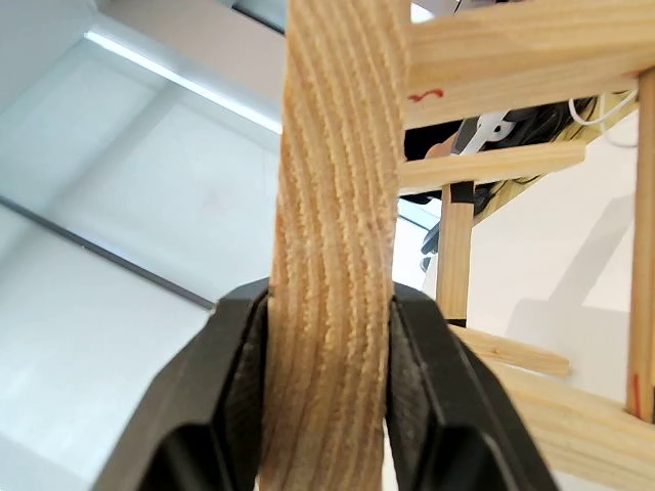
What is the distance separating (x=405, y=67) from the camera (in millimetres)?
79

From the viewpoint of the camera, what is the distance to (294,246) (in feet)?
0.241

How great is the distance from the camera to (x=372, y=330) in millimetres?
71

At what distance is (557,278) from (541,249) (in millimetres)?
65

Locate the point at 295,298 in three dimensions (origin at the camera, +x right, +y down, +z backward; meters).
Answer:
(-0.007, 0.008, -0.072)

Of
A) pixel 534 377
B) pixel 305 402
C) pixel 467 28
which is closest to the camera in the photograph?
pixel 305 402

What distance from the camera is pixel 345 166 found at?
7.7cm

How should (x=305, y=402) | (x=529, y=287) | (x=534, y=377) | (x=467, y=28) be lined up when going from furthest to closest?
(x=529, y=287)
(x=534, y=377)
(x=467, y=28)
(x=305, y=402)

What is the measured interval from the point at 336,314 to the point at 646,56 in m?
0.131

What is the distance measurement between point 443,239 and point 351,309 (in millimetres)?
177

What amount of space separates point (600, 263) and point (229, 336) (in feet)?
1.237

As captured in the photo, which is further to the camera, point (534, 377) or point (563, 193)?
point (563, 193)

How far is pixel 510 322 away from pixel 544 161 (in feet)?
0.816

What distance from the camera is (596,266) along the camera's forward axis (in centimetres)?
30.9

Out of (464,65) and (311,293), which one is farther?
(464,65)

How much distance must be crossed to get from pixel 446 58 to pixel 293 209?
2.66 inches

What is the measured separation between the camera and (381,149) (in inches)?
3.02

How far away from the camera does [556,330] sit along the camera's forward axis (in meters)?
0.318

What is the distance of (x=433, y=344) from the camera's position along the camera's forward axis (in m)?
0.061

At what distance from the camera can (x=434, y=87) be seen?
0.099 m

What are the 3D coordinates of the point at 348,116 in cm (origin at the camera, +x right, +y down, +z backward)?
(0.5, -3.7, -7.8)

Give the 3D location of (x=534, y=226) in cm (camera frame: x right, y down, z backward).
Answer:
(29.6, -5.2, -44.3)

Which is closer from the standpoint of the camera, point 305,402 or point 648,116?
point 305,402
